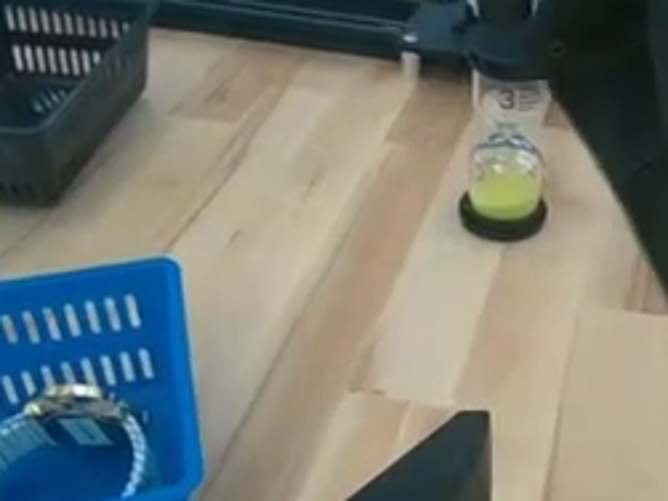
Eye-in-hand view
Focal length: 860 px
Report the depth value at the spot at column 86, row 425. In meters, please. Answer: 0.325 meters
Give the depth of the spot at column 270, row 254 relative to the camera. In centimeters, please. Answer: 43.8 centimeters
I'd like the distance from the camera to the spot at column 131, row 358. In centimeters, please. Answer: 35.9 centimeters
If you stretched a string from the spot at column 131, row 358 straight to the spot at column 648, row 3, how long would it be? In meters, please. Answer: 0.257 meters
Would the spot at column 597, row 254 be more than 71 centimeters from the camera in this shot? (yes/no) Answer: no
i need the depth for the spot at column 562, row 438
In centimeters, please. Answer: 33.1 centimeters
